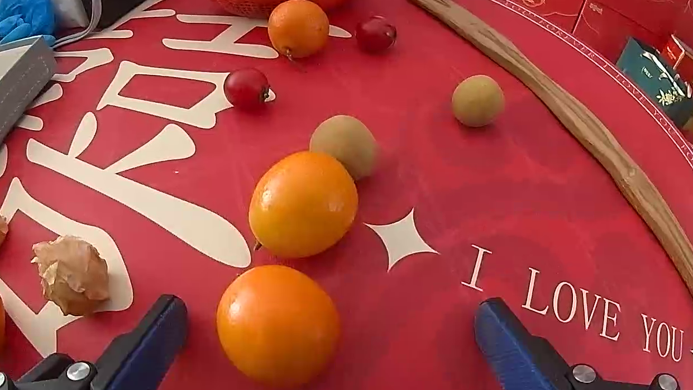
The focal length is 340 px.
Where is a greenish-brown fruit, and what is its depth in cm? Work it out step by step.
Location: (344, 145)
Opposite edges: (318, 125), (376, 162)
Apparent size = √((376 − 318)² + (162 − 125)²) = 69 px
True size ≈ 2.7 cm
Distance from the camera = focal length × true size / apparent size = 340 × 2.7 / 69 = 13.3 cm
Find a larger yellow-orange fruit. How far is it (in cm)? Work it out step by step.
Location: (303, 203)
Opposite edges: (262, 246), (343, 166)
Apparent size = √((343 − 262)² + (246 − 166)²) = 114 px
True size ≈ 3.7 cm
Distance from the camera = focal length × true size / apparent size = 340 × 3.7 / 114 = 11.0 cm
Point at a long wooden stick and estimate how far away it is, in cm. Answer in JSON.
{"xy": [600, 148], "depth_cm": 14.9}
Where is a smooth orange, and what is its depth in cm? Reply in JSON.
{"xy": [277, 325], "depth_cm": 8.2}
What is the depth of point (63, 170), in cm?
14.9
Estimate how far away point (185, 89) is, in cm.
18.1
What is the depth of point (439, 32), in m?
0.22
